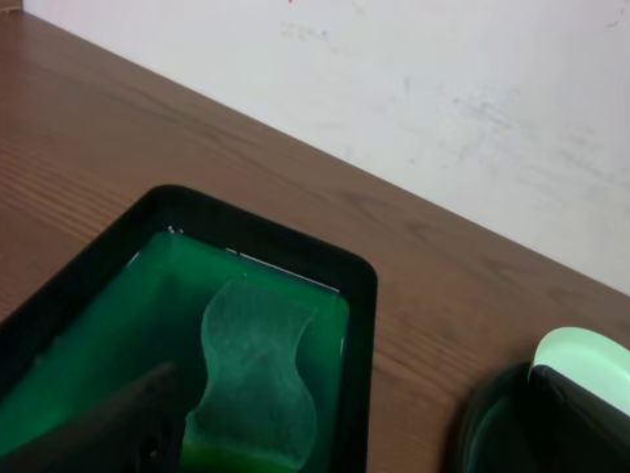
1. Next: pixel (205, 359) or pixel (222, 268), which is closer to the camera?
Pixel (205, 359)
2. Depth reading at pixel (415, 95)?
0.532 meters
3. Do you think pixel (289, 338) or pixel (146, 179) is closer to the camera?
Pixel (289, 338)
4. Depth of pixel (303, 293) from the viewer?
0.349 meters
